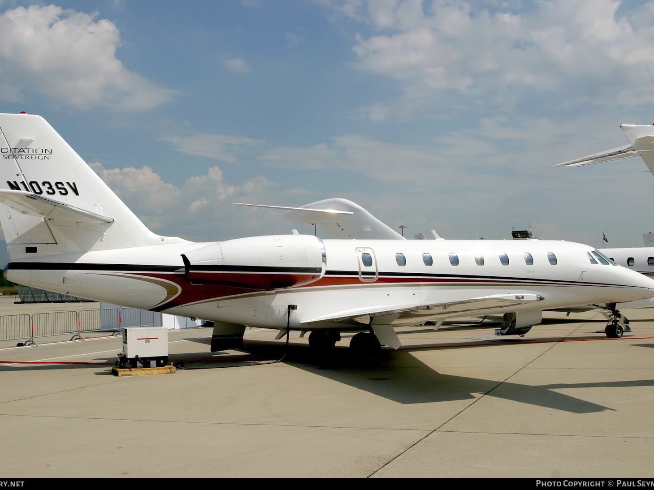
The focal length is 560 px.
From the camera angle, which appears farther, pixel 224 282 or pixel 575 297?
pixel 575 297

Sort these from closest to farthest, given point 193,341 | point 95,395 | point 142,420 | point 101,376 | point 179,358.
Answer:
point 142,420 < point 95,395 < point 101,376 < point 179,358 < point 193,341

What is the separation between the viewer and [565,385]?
9324 mm

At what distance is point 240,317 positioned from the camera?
39.9 ft

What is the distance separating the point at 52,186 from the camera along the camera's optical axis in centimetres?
1114

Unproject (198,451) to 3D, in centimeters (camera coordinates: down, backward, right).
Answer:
(218, -585, -136)

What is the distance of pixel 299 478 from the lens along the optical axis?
488cm

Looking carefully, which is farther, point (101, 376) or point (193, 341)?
point (193, 341)

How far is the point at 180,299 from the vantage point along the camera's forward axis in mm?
11693

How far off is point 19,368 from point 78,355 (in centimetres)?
248

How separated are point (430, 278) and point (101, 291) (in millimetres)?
7362

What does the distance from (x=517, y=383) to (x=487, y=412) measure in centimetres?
244

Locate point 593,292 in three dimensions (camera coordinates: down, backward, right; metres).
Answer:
(1.27, -15.07, 7.15)

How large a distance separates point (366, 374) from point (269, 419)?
398 centimetres

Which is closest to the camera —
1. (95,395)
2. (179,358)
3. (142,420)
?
(142,420)

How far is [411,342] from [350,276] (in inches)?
206

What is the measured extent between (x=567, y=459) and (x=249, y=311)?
785 cm

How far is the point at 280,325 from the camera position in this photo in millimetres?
12336

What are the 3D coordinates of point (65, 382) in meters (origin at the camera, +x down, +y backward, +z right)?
(2.59, -10.38, -4.91)

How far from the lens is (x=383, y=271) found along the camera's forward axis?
12.9 m

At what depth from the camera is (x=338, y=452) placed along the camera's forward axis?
5.71 m

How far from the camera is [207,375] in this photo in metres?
11.1

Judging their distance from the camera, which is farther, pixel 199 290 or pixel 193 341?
pixel 193 341
